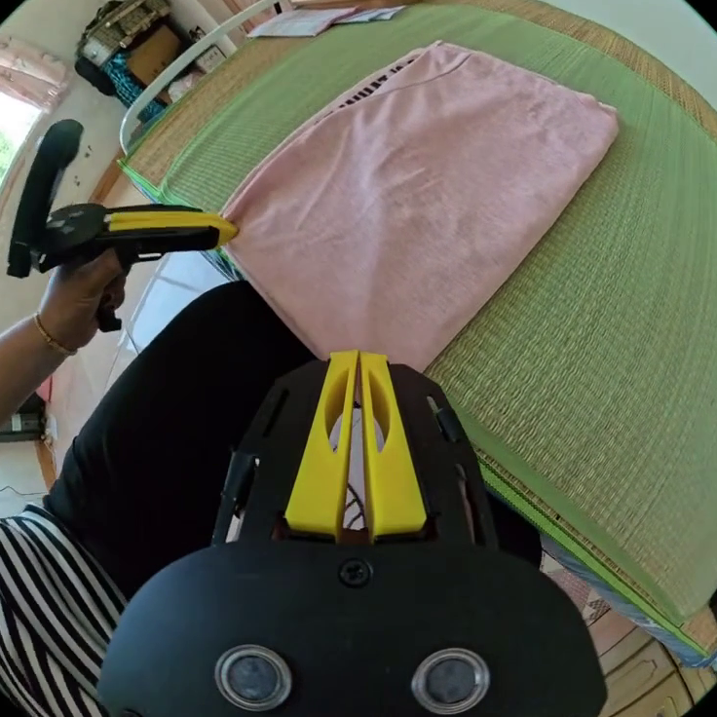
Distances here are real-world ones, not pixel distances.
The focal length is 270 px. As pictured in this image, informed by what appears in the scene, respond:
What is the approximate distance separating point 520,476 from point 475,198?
33.5 cm

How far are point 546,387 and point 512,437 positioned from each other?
0.210ft

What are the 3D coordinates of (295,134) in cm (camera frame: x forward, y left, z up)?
(36.5, 10.6, 37.8)

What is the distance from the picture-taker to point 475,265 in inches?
11.43

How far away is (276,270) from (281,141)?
0.912 ft

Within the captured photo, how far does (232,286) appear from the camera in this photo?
347mm

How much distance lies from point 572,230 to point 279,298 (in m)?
0.388

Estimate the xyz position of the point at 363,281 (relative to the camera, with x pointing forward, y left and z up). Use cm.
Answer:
(31.4, -0.6, 9.1)

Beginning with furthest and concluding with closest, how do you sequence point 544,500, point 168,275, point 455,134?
point 168,275 > point 455,134 > point 544,500

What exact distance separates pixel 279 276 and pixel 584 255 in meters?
0.390

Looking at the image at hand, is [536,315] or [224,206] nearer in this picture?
[536,315]

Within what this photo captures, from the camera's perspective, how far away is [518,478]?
239mm

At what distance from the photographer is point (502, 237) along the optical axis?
0.287m

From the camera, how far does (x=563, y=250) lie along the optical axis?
266 millimetres

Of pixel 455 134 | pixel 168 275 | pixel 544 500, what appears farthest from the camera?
pixel 168 275

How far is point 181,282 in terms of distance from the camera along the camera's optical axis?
134.1 cm

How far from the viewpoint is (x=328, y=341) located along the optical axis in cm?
30.1

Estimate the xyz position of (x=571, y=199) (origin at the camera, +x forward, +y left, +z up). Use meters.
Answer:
(0.265, -0.288, 0.217)

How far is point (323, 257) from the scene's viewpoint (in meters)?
0.328

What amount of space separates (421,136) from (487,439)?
0.423m

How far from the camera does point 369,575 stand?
4.4cm

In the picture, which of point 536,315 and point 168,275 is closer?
point 536,315
